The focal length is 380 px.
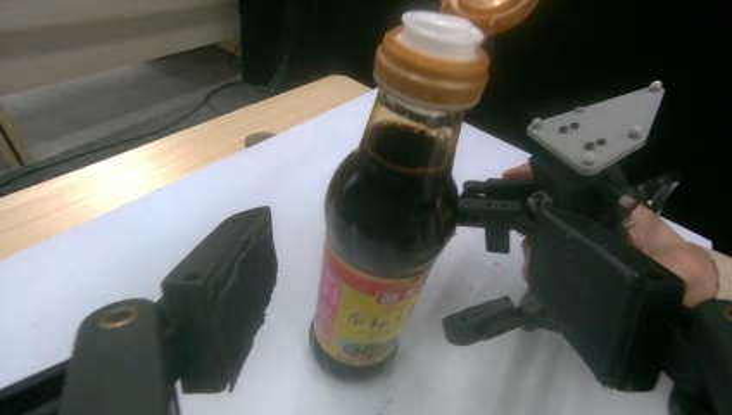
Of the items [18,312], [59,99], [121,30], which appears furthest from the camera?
[59,99]

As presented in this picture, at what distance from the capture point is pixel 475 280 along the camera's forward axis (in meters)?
0.357

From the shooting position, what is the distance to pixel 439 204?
16.4 cm

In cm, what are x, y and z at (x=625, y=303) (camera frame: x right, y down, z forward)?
(4.7, 1.7, 6.7)

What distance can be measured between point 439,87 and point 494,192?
0.547ft

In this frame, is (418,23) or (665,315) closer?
(665,315)

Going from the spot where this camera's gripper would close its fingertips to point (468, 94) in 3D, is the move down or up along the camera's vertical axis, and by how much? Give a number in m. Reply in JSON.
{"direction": "up", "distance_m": 0.047}

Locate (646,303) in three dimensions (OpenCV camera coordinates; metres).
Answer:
(0.049, 0.017, 0.065)

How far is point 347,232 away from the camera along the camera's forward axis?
169 mm

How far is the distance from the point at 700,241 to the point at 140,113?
5.955 ft

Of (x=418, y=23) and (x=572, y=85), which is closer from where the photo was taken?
(x=418, y=23)

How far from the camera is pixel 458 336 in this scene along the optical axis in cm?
20.4

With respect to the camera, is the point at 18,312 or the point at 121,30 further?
the point at 121,30

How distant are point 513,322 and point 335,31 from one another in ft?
3.770

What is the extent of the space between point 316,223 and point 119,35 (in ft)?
4.498

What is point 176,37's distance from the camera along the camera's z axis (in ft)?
4.828

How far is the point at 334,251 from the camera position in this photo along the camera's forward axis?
18.5 cm

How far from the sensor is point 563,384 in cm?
29.6

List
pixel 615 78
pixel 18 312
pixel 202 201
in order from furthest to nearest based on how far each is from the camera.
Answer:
pixel 615 78 > pixel 202 201 > pixel 18 312

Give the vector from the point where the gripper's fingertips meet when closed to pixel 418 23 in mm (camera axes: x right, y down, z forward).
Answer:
(8, -70, 14)

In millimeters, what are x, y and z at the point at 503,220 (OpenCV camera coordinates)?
(95, 9, 259)

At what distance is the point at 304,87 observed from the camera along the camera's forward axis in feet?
2.022

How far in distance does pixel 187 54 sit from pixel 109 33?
768mm

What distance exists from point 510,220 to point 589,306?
188 millimetres

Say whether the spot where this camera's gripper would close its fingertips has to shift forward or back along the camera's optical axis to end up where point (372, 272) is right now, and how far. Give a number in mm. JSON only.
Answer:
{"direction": "forward", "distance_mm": 62}

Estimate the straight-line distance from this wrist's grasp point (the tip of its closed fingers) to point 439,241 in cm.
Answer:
6.5

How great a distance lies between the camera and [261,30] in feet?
4.819
